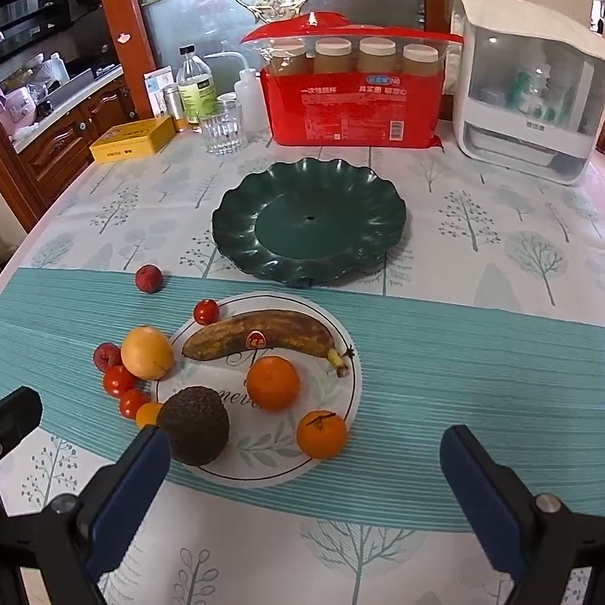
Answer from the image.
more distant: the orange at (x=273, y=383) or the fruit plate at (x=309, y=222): the fruit plate
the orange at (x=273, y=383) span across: 46 mm
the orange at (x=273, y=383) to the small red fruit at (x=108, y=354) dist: 183 mm
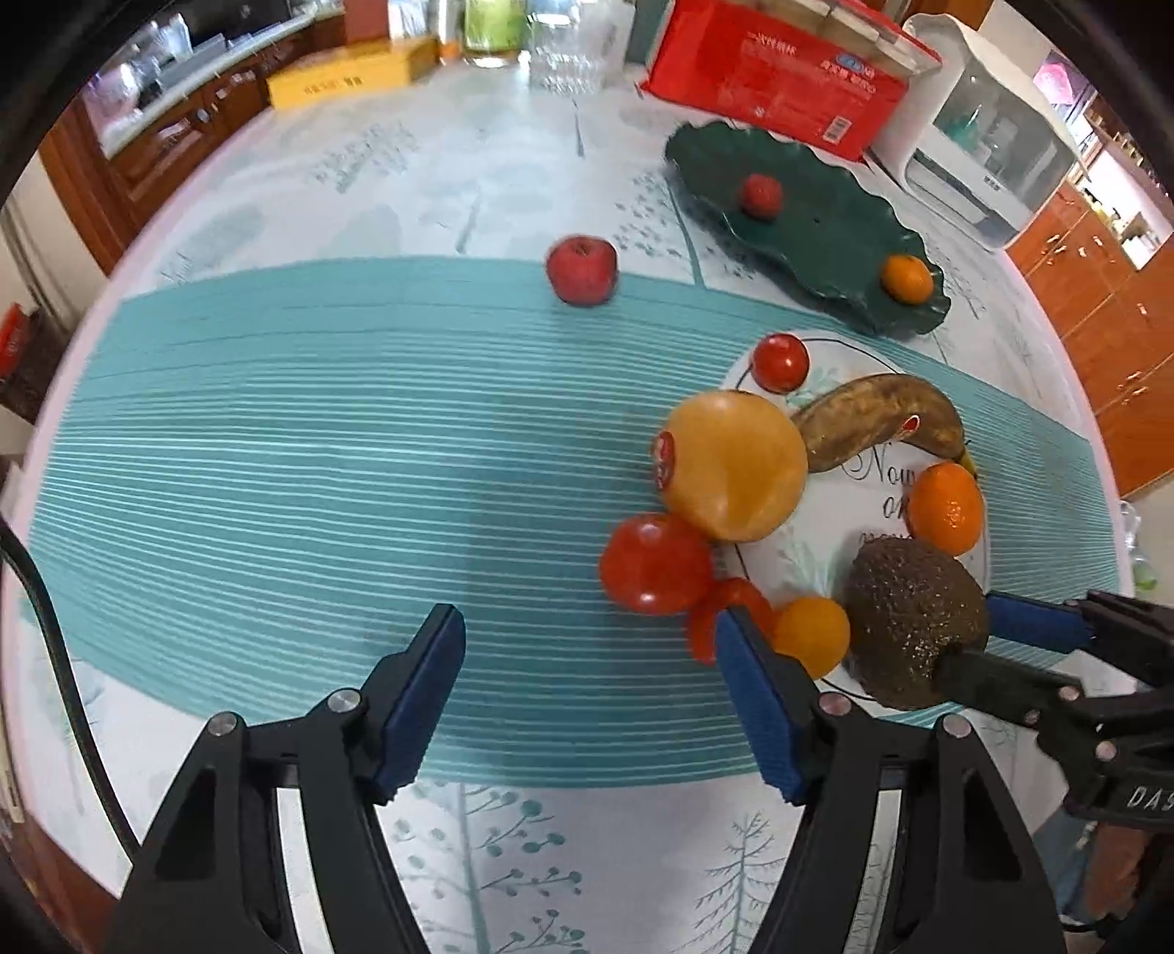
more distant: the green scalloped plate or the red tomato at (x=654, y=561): the green scalloped plate
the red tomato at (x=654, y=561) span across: 36 mm
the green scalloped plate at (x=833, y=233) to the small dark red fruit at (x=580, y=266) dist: 230 mm
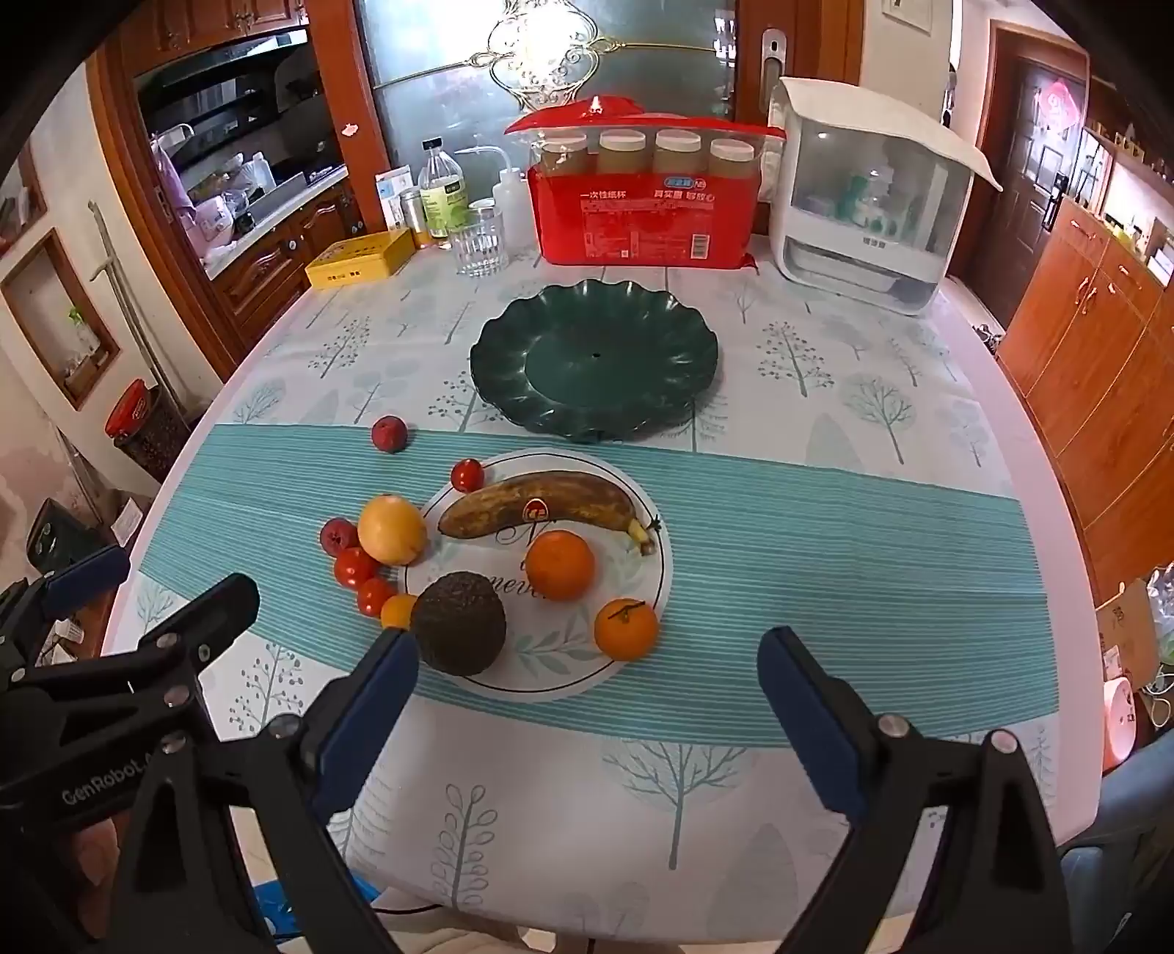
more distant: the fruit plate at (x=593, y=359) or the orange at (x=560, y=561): the fruit plate
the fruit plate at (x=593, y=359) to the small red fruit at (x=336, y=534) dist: 288 mm
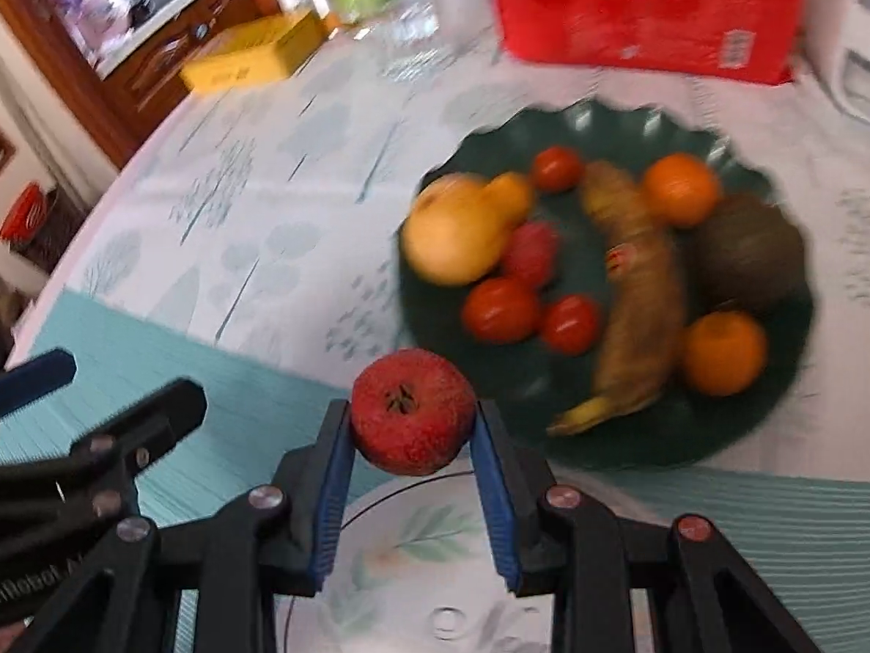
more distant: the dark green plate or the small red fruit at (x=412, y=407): the dark green plate
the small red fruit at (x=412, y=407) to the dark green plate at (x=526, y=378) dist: 116 mm
